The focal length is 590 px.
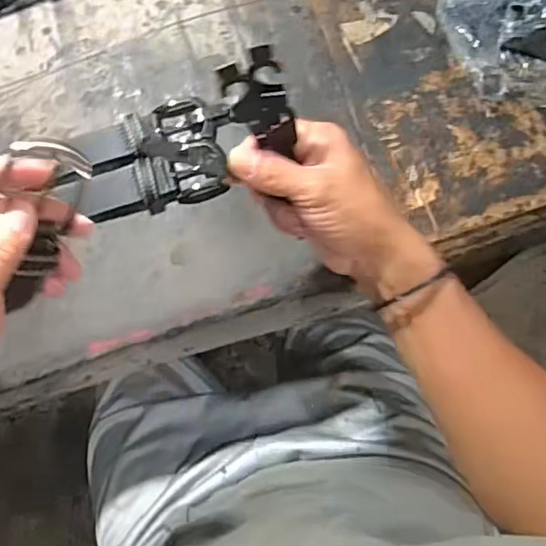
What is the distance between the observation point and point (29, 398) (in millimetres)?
508

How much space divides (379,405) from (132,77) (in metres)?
0.389

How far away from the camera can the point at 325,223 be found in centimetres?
37.0

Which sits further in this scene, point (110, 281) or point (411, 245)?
point (110, 281)

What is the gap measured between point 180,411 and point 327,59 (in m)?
0.390

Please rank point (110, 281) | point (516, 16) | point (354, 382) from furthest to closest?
point (354, 382)
point (110, 281)
point (516, 16)

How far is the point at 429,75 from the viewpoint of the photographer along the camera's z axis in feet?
1.745

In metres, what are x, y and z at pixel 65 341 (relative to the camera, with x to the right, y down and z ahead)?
(-0.170, 0.053, 0.491)

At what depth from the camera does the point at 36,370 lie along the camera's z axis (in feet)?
1.610

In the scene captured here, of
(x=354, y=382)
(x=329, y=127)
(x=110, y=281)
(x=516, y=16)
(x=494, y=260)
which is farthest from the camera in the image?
(x=494, y=260)

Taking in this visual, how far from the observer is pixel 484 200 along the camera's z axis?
0.513 metres

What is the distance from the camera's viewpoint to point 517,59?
1.734ft

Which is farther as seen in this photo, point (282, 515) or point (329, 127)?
point (282, 515)

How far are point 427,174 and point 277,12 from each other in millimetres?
208

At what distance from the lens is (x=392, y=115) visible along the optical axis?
1.723ft

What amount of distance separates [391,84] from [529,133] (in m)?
0.123

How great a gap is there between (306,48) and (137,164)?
0.620 ft

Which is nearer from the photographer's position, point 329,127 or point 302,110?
point 329,127

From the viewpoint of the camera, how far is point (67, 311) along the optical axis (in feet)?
1.613

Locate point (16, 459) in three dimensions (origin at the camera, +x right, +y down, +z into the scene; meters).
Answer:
(-0.477, 0.335, 1.146)

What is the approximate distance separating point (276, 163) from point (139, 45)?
0.265 metres

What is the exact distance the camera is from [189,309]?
1.621 feet

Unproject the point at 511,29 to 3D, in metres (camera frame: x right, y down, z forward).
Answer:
(0.185, -0.189, 0.448)
